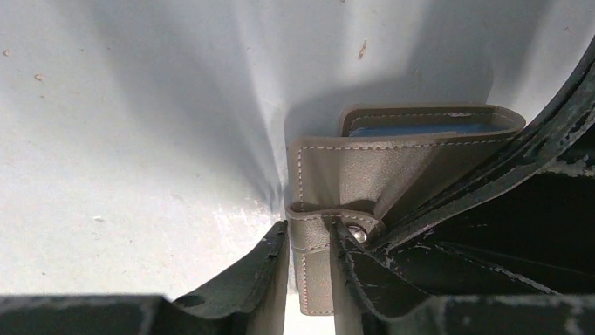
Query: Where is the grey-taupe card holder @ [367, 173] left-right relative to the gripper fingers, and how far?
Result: right by 22 mm
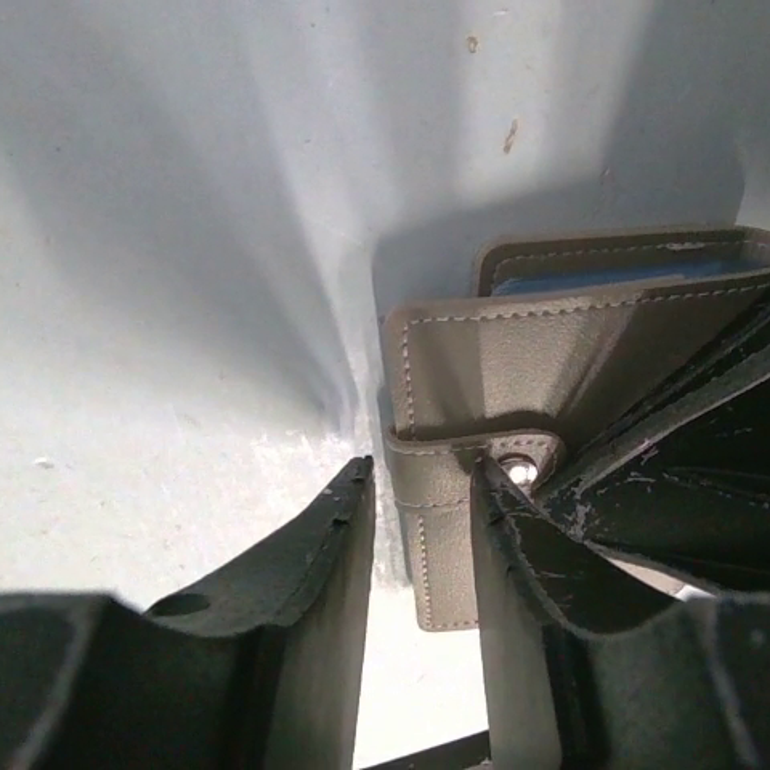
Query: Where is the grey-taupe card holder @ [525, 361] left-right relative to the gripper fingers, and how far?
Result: right by 21 mm
